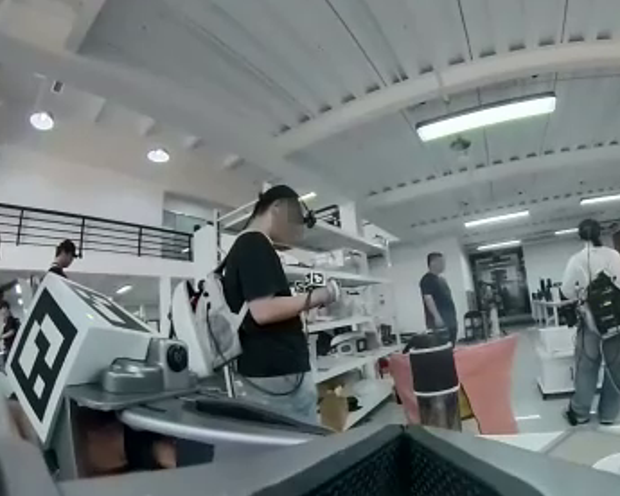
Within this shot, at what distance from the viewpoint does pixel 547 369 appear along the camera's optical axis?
160.0 centimetres

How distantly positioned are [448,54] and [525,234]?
4172 mm

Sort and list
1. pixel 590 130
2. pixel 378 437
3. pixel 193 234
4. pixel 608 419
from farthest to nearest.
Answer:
pixel 193 234
pixel 590 130
pixel 608 419
pixel 378 437

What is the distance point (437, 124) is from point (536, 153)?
202.0 cm

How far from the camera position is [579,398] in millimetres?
1063

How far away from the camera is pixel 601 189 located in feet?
10.35

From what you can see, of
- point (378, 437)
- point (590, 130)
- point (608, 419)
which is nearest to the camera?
point (378, 437)

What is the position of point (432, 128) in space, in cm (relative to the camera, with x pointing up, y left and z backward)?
(105.9, -96.6, -209.1)

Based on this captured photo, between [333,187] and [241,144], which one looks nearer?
[241,144]

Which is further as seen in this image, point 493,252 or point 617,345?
point 493,252

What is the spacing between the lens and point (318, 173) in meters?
3.39

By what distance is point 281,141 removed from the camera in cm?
284.0

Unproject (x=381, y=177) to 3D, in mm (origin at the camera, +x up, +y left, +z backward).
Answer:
(1020, -961, -3723)

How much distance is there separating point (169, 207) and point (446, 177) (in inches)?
286.31

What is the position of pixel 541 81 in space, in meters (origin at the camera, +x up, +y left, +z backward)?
(1.614, -1.867, -1.669)

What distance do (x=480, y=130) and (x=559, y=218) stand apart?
3.32 m

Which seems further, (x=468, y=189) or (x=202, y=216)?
(x=202, y=216)

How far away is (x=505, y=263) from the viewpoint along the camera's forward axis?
4408 mm

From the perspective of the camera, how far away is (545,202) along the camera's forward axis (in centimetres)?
385.6

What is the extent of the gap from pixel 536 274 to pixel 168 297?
8.99m

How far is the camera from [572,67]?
1.24 metres

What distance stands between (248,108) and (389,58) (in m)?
1.28

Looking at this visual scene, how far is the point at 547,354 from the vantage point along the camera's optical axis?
1662mm
